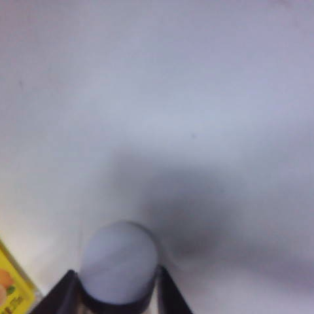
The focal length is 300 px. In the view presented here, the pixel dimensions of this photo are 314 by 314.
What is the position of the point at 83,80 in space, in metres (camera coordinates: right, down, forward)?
(-0.023, -0.024, 0.093)

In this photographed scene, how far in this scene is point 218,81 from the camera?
0.243 ft

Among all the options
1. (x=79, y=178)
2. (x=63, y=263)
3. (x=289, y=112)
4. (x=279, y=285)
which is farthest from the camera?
(x=63, y=263)

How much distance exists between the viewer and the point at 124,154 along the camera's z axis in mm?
98

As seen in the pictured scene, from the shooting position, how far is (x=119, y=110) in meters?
0.091

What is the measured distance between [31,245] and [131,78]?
0.372 feet

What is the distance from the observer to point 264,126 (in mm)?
74

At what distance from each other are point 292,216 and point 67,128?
0.077 meters

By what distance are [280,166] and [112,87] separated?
0.052m

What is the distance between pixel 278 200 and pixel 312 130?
2.1 cm

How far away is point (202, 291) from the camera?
10.9 centimetres

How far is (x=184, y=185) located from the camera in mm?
92

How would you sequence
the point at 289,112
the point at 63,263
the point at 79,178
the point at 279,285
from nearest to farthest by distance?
the point at 289,112 < the point at 279,285 < the point at 79,178 < the point at 63,263

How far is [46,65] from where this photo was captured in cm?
9.7

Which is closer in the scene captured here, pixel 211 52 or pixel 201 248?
pixel 211 52

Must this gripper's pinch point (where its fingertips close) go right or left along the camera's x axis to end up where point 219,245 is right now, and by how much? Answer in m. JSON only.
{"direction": "right", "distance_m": 0.032}

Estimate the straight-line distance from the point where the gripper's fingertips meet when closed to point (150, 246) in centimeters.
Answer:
1.4

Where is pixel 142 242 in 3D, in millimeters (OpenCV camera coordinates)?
(-5, 28, 98)

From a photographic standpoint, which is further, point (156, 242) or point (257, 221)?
point (156, 242)

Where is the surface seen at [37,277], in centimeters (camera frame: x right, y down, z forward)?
(-6.7, 6.8, 16.6)

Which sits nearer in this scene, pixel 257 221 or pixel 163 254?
pixel 257 221

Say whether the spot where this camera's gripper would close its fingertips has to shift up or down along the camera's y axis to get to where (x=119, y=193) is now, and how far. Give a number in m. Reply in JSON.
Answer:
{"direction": "up", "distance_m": 0.025}

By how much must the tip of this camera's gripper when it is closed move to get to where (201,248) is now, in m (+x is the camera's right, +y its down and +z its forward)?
(0.027, -0.007, 0.006)

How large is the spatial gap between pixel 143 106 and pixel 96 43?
2.2 centimetres

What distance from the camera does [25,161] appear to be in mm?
125

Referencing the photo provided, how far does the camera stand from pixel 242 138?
78 millimetres

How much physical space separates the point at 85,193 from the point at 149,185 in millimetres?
31
